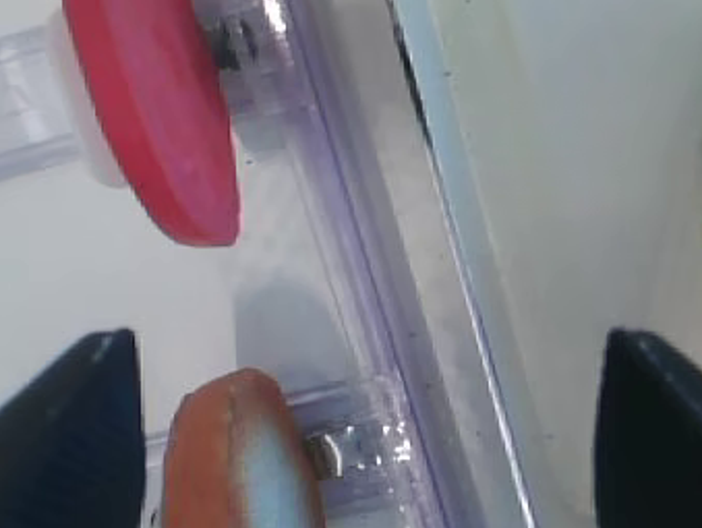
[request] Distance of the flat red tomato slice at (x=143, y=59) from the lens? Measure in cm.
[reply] The distance from the camera to the flat red tomato slice at (x=143, y=59) is 17.8 cm.
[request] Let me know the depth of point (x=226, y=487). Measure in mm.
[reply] Seen from the camera, point (x=226, y=487) lies at a depth of 207 mm.
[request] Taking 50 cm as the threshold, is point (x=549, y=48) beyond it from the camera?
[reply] No.
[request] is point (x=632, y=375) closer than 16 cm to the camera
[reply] Yes.
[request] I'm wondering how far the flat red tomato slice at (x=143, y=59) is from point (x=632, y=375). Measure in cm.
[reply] A string stretched from point (x=632, y=375) to the flat red tomato slice at (x=143, y=59) would measure 10.8 cm.
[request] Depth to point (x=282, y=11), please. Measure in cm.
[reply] Point (x=282, y=11) sits 24.8 cm from the camera.
